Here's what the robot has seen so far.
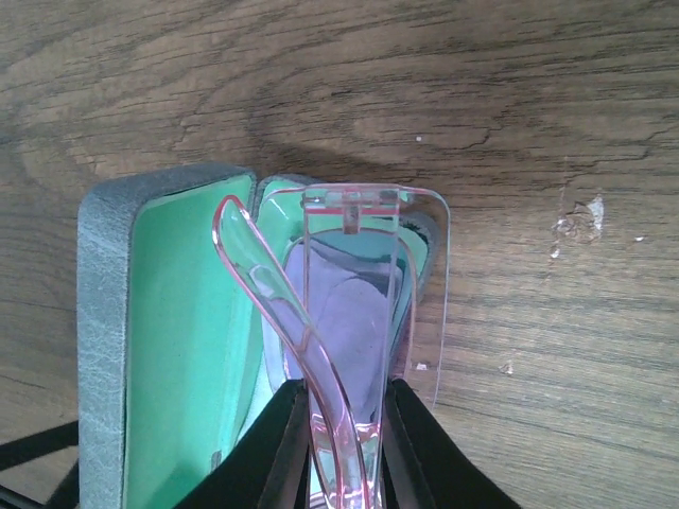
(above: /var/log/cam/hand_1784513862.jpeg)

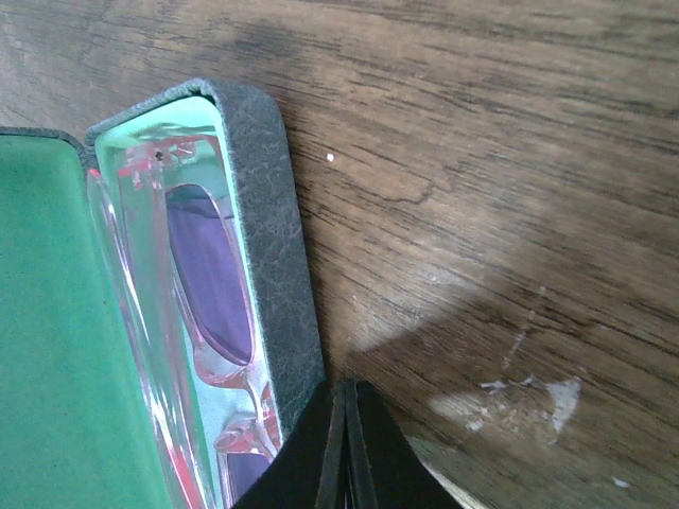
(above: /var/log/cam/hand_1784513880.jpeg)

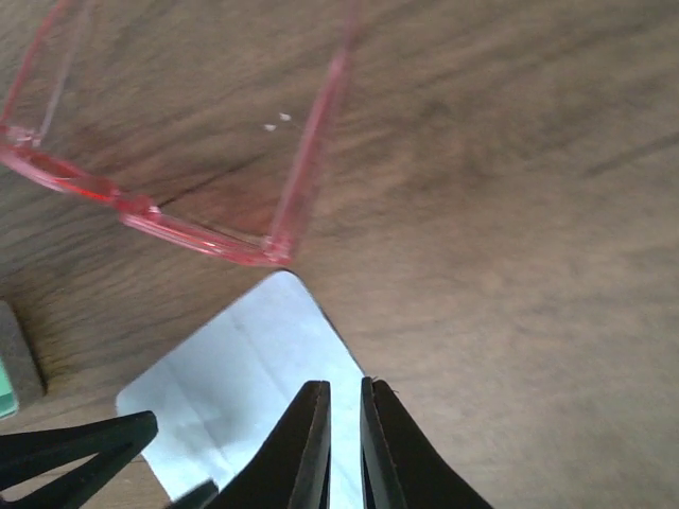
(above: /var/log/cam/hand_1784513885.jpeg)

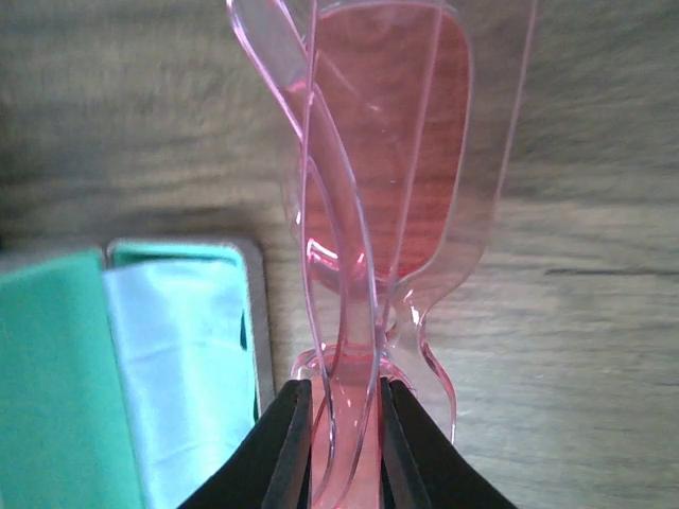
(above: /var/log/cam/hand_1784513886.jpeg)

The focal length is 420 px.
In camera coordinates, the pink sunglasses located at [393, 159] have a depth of 15 cm.
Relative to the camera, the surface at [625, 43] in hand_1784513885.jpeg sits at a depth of 13 cm.
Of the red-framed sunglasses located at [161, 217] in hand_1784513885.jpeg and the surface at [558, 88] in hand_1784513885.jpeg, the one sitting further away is the red-framed sunglasses located at [161, 217] in hand_1784513885.jpeg.
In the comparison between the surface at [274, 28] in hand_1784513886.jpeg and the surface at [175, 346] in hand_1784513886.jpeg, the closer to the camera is the surface at [274, 28] in hand_1784513886.jpeg.
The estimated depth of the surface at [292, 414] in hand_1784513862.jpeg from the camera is 8 cm.
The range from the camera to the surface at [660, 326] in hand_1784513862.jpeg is 13 cm.
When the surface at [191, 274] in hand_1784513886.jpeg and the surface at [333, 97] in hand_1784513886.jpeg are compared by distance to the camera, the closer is the surface at [333, 97] in hand_1784513886.jpeg.
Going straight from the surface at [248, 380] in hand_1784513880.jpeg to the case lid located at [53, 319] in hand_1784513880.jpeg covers 6 cm.
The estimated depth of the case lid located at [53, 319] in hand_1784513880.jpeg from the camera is 12 cm.
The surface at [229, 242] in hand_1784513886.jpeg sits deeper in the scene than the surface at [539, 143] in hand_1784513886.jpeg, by 4 cm.
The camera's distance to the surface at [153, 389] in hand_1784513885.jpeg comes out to 22 cm.
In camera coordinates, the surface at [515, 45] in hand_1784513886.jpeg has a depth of 13 cm.
